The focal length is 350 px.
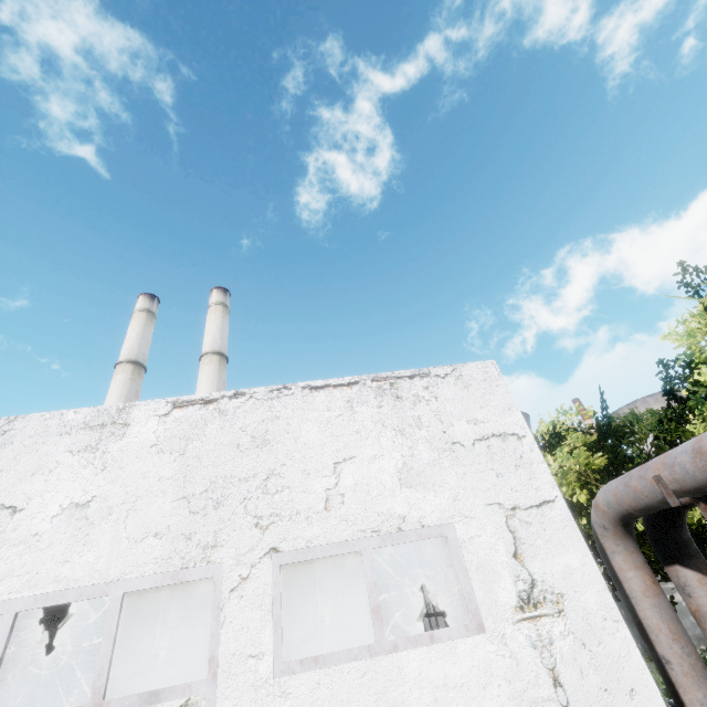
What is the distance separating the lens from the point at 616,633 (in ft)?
15.0

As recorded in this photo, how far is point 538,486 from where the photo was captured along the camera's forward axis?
569 cm

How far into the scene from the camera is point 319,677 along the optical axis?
4230mm

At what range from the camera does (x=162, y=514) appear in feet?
17.3

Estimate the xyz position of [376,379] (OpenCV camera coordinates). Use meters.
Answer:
(0.44, 0.50, 6.82)

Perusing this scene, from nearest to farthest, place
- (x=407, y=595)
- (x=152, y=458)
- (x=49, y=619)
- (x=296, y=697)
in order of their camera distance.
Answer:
(x=296, y=697), (x=152, y=458), (x=407, y=595), (x=49, y=619)

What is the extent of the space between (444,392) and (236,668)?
501 cm

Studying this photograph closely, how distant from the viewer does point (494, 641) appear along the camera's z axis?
14.7 feet

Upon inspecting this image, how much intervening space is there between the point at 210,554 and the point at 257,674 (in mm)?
1530

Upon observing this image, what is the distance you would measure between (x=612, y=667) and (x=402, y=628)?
59.8 ft

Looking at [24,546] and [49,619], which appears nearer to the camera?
[24,546]

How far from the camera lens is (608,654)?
4449 millimetres

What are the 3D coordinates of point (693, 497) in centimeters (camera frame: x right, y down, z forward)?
(426, 181, 444)

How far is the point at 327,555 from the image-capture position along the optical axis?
5039 mm

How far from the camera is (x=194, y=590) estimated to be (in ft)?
64.6

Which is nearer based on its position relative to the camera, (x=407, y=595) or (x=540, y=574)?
(x=540, y=574)

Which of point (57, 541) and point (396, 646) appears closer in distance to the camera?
point (396, 646)

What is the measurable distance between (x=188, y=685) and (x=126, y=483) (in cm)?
281

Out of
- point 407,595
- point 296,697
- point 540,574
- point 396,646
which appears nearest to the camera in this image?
point 296,697

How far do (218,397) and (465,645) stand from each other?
17.2ft

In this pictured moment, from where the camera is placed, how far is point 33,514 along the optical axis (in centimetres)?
520

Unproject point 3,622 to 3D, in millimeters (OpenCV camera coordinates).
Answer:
(-4424, 3403, 4473)

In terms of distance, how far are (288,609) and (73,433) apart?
60.4 feet
